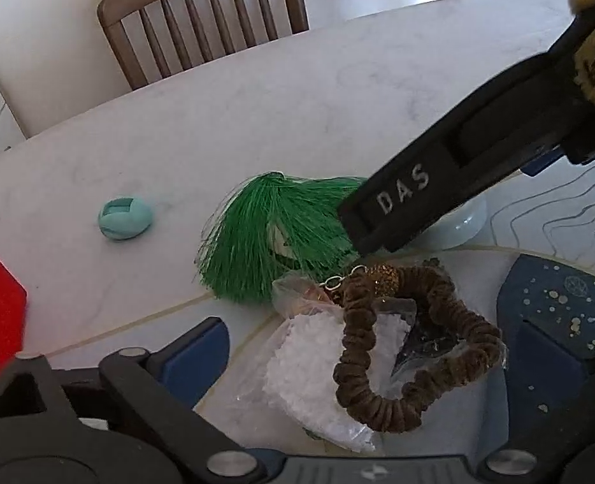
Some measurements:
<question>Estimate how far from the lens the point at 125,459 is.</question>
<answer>around 2.5 in</answer>
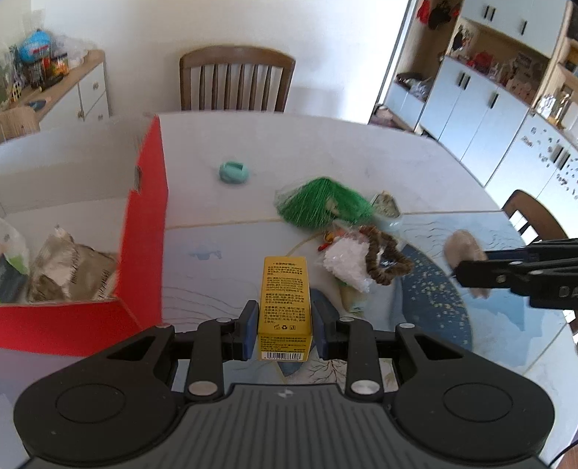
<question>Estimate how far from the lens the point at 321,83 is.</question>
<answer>around 46.2 in</answer>
